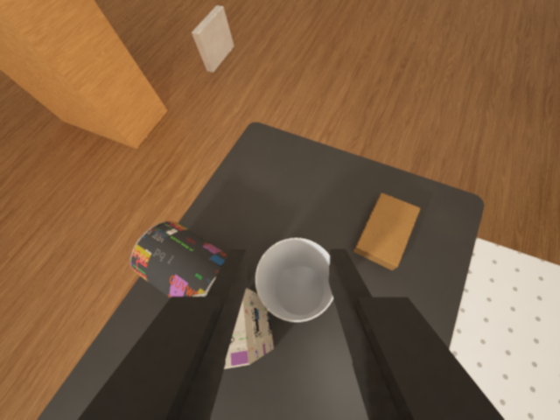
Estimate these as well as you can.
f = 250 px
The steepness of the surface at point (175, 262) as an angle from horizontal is 2 deg.
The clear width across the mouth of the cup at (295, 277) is 7cm.
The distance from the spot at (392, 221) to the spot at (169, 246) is 26cm.
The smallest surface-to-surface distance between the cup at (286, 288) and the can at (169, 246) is 4cm.
